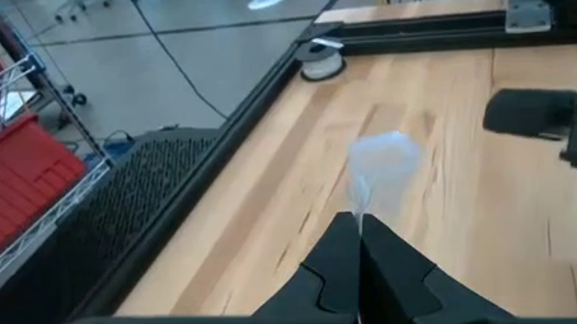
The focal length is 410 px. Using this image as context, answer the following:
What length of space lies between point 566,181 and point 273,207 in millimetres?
256

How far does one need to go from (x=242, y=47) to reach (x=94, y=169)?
6.074 feet

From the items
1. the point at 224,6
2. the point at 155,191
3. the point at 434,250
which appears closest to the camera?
the point at 434,250

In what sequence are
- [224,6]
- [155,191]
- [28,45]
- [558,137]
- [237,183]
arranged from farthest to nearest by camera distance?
[224,6] > [28,45] > [155,191] > [237,183] > [558,137]

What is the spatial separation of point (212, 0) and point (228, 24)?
0.842 m

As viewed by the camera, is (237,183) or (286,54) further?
(286,54)

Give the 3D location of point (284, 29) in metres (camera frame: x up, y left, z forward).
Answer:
(0.928, 0.026, 2.905)

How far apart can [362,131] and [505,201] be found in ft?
0.570

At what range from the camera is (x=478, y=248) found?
298 mm

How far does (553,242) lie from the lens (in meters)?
0.283

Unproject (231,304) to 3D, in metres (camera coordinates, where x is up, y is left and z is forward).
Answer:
(-0.113, 0.044, 0.329)

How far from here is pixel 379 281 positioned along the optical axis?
75 mm

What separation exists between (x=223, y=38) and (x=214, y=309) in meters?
2.988

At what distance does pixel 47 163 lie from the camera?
3.818ft

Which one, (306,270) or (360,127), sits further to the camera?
(360,127)

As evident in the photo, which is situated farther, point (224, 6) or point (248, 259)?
point (224, 6)

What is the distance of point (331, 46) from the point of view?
1.880 feet

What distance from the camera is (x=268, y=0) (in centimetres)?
347.9

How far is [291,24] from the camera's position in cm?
292.5

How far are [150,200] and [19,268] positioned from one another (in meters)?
0.223

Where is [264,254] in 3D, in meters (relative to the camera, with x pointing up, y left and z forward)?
(-0.080, 0.020, 0.358)

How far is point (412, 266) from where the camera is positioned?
0.073 meters

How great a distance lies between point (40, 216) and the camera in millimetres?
1118
